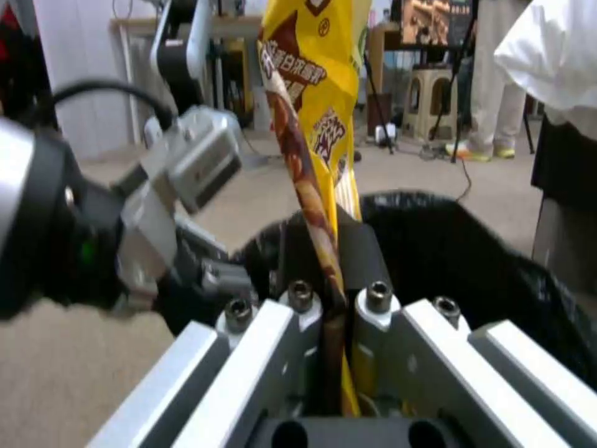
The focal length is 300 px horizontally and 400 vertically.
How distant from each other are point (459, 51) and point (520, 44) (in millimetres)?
1831

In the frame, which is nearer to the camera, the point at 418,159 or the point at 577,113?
the point at 577,113

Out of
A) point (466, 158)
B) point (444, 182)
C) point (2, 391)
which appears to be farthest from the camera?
point (466, 158)

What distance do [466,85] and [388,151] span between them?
2.546ft

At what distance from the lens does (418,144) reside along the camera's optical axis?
7.207 feet

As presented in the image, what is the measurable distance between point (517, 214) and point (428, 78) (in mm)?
1323

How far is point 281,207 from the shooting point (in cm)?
121.0

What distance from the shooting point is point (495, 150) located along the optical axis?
188.8 cm

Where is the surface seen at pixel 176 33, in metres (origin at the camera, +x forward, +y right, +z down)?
(1.568, -0.648, -0.748)

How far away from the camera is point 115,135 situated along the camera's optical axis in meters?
2.190

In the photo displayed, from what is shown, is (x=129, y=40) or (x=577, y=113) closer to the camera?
(x=577, y=113)

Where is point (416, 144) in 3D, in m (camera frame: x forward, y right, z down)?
(2.197, 0.855, -0.433)

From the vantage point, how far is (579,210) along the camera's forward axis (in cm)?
63.2

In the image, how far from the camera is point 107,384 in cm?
49.9

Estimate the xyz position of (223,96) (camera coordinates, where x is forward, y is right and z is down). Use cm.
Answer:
(314.6, -79.8, -99.5)

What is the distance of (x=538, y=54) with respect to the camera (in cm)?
57.1

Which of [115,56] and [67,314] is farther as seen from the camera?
[115,56]

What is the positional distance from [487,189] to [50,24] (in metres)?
2.359

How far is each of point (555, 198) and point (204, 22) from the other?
1582 millimetres

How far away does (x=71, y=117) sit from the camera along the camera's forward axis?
1.814 metres

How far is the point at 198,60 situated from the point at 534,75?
1384mm

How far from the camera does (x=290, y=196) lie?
4.271ft

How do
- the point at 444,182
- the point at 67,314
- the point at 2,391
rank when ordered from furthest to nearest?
the point at 444,182, the point at 67,314, the point at 2,391
